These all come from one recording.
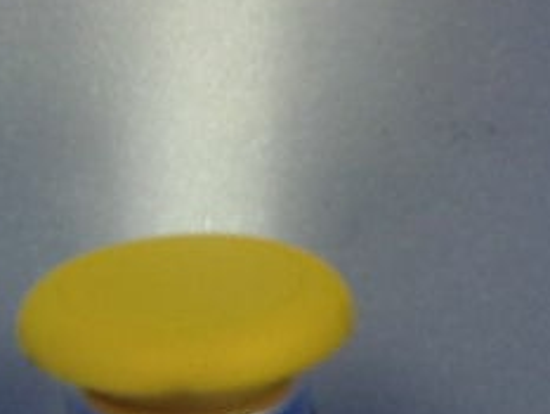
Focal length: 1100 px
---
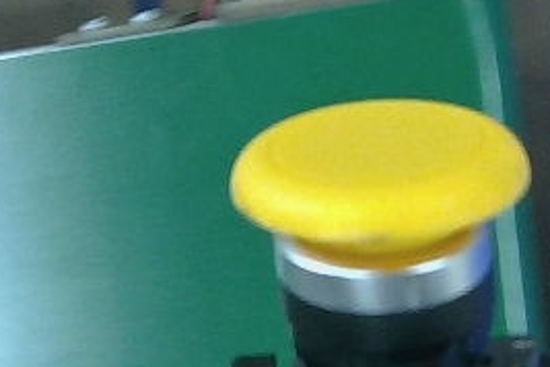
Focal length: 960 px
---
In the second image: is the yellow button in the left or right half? right
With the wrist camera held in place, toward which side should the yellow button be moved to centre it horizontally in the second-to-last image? right
